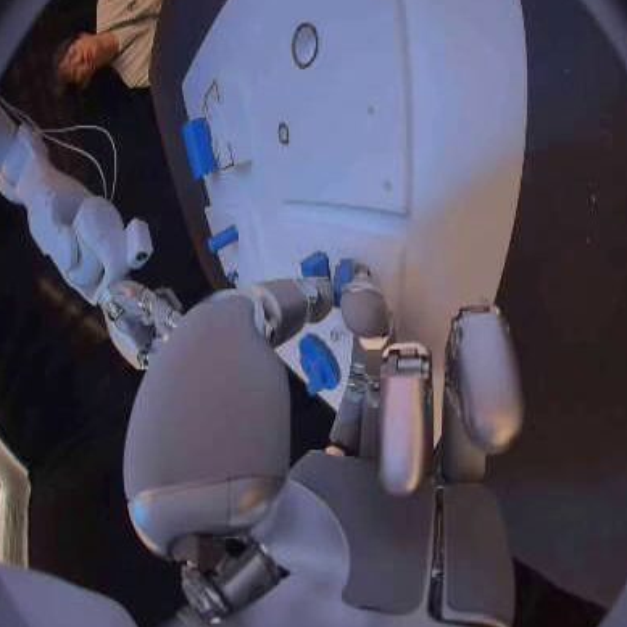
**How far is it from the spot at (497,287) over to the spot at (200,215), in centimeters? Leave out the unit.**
43.3

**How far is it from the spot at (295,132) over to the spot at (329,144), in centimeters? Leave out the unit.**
3.1

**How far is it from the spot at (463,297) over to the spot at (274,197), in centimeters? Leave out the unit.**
15.6

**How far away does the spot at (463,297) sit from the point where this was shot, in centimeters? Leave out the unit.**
10.1

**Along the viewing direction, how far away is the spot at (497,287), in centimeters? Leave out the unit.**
8.5

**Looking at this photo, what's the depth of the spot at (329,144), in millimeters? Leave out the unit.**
114

